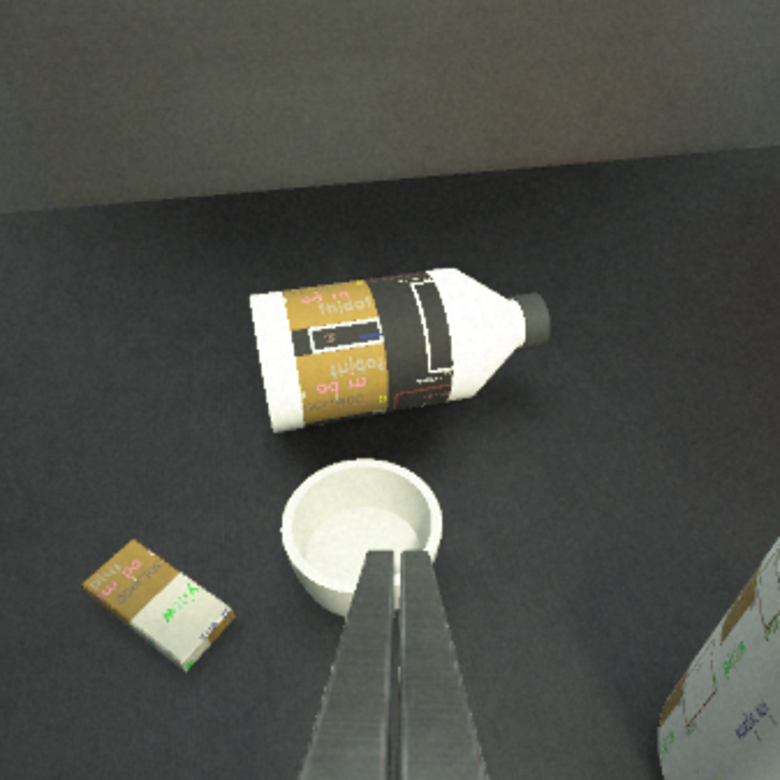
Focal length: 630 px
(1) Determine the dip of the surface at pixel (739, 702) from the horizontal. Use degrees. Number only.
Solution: 90
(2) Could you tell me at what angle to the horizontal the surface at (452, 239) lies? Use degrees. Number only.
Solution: 0
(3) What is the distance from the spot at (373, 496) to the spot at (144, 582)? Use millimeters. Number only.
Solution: 100
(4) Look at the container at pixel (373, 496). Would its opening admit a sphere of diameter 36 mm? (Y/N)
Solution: Y
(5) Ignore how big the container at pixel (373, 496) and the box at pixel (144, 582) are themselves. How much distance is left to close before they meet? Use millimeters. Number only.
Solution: 27
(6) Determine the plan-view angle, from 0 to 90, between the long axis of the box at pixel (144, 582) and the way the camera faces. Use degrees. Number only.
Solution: 56
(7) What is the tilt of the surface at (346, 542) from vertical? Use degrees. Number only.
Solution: 90
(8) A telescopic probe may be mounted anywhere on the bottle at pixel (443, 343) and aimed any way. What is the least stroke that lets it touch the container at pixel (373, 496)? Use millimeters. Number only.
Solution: 33
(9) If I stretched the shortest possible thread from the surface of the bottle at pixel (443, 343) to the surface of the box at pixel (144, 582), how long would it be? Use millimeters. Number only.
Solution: 75
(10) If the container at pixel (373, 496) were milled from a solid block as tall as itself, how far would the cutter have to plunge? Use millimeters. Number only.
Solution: 24
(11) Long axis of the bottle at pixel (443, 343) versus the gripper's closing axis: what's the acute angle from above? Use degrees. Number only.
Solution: 16
